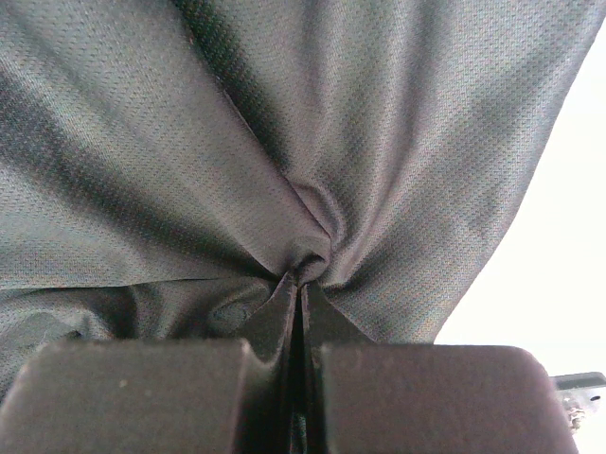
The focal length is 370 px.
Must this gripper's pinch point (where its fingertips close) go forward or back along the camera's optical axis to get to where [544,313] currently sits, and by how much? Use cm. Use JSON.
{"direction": "forward", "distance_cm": 3.4}

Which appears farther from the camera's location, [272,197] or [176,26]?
[272,197]

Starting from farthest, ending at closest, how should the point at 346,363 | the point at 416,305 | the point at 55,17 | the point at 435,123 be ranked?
the point at 416,305 → the point at 435,123 → the point at 55,17 → the point at 346,363

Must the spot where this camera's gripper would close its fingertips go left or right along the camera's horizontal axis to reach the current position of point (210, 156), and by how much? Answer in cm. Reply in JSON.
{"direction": "left", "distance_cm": 2.5}

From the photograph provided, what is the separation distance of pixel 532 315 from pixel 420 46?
5.86 inches

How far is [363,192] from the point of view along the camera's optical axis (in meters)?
0.118

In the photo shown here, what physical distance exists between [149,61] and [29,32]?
27 mm

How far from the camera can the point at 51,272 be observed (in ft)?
0.399

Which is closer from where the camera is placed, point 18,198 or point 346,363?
point 346,363

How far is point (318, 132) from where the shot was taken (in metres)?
0.111

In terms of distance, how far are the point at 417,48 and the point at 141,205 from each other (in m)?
0.093

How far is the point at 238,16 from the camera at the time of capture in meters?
0.092

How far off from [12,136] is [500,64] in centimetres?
13.3

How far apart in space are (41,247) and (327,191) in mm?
92

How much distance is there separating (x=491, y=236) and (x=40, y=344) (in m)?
0.169

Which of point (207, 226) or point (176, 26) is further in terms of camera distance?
point (207, 226)

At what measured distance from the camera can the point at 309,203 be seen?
0.122 meters

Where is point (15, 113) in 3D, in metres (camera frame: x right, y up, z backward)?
(-0.075, 0.031, -0.096)

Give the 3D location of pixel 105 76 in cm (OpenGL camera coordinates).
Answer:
(-4.9, 3.9, -9.2)

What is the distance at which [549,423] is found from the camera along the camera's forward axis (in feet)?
0.098

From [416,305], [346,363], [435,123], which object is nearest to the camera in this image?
[346,363]

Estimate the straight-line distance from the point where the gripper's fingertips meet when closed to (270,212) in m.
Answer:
0.041

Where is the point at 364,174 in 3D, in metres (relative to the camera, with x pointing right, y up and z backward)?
(0.019, 0.018, -0.116)

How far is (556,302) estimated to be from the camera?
0.179 metres

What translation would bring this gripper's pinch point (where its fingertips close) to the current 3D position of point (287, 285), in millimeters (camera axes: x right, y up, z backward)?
(-4, 1, 25)

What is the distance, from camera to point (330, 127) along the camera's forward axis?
11.0 centimetres

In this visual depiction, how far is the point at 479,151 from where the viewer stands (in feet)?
0.370
